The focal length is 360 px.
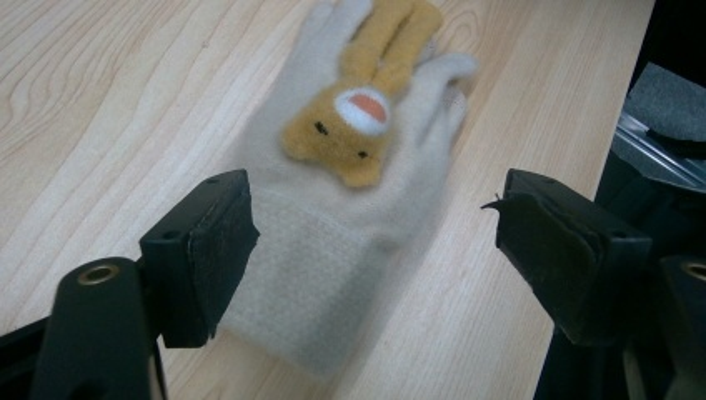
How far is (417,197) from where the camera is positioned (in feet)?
0.504

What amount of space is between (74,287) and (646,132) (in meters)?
1.393

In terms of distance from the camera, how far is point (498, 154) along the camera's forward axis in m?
0.208

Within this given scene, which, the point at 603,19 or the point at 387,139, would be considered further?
the point at 603,19

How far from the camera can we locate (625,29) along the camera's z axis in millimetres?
270

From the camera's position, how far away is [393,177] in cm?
14.6

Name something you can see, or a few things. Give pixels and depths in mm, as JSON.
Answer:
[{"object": "glove", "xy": [333, 242], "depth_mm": 141}]

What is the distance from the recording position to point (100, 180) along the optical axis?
0.164 m

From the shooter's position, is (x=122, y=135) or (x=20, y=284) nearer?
(x=20, y=284)

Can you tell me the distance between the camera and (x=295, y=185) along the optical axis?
14.2cm

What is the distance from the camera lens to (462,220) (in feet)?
0.620

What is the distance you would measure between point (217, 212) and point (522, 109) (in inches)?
8.09

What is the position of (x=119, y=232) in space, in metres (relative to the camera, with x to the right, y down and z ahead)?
(-0.102, 0.015, 0.157)

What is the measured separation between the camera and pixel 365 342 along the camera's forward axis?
160mm

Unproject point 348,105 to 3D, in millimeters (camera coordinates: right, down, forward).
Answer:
(-1, -34, 130)

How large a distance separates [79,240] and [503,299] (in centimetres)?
19.7

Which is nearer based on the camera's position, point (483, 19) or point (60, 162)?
point (60, 162)

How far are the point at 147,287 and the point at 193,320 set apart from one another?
0.036ft
